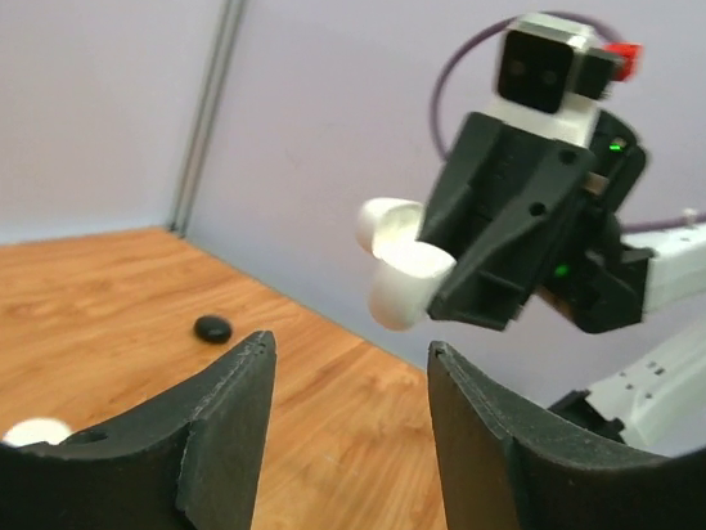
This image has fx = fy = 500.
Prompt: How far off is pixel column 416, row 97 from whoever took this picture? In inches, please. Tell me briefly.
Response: The distance from the camera to pixel column 416, row 97 is 31.5 inches.

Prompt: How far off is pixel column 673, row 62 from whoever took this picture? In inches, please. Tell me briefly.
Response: The distance from the camera to pixel column 673, row 62 is 26.0 inches.

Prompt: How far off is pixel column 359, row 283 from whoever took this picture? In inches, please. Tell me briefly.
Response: The distance from the camera to pixel column 359, row 283 is 35.1 inches.

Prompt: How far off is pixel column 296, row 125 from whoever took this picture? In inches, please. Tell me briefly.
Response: The distance from the camera to pixel column 296, row 125 is 35.1 inches.

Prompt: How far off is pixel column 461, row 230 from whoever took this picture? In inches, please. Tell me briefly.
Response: The distance from the camera to pixel column 461, row 230 is 10.9 inches.

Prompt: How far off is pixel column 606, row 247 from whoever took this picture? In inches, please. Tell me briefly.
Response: The distance from the camera to pixel column 606, row 247 is 13.7 inches.

